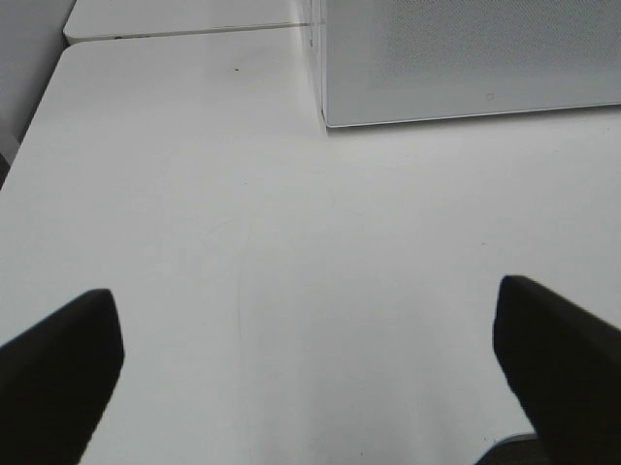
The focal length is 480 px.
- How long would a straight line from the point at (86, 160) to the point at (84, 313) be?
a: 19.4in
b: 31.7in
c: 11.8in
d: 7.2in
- a
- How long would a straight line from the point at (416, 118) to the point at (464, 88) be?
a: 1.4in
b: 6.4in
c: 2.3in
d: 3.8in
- c
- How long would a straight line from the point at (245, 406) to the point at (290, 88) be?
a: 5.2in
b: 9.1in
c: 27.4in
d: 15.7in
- d
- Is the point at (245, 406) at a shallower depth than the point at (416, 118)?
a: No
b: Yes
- b
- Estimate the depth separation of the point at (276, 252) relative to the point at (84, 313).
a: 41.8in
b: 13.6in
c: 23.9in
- b
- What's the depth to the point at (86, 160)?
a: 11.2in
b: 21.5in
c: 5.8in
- b
